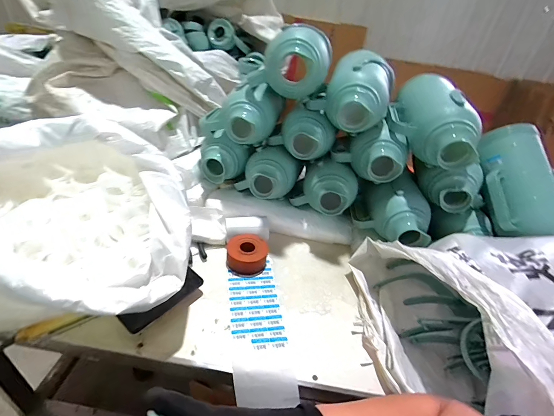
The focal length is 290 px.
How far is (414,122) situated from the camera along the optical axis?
2.400 ft

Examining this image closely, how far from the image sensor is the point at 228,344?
54.2 cm

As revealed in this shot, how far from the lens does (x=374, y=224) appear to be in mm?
767

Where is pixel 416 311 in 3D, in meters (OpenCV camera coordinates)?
(0.309, 0.231, 0.644)

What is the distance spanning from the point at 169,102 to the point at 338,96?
52.2 centimetres

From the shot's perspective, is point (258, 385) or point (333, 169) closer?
point (258, 385)

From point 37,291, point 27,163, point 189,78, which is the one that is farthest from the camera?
point 189,78

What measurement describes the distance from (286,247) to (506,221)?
0.540m

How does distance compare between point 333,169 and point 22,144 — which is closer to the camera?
point 22,144

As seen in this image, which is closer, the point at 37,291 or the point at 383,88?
the point at 37,291

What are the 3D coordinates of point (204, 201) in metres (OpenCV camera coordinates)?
(-0.210, -0.018, 0.841)

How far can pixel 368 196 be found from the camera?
33.07 inches

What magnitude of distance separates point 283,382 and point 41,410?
738 mm

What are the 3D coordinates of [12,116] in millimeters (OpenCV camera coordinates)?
(-898, -309, 982)

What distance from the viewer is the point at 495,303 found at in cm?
40.8

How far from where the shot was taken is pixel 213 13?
181.7 centimetres

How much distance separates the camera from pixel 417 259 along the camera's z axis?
537 mm

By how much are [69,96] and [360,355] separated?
3.169 ft

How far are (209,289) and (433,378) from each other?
0.470 metres

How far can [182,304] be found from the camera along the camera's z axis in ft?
1.968

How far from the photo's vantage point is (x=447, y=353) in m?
0.561

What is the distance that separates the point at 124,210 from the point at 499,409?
0.685m

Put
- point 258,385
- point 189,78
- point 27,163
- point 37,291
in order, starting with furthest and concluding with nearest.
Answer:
point 189,78 → point 27,163 → point 258,385 → point 37,291
